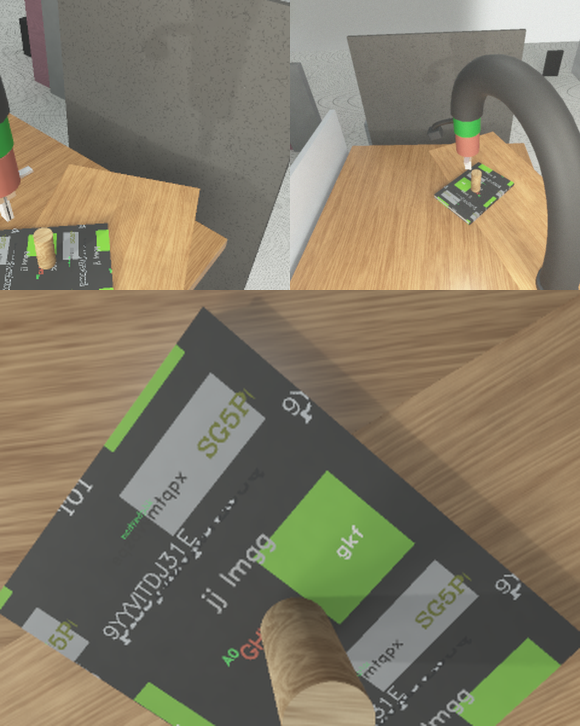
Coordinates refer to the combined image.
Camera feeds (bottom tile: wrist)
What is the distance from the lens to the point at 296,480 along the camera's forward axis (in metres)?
0.236

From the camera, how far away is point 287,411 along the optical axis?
0.753 feet

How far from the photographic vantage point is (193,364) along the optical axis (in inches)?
8.65

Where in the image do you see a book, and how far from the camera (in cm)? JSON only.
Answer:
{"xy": [256, 533], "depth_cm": 23.9}

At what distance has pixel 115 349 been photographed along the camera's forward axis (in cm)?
22.6

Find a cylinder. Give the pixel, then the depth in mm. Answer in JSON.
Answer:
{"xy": [315, 683], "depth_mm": 180}

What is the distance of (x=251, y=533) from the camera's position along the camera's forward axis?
0.238m

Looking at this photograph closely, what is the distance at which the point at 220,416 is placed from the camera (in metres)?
0.226
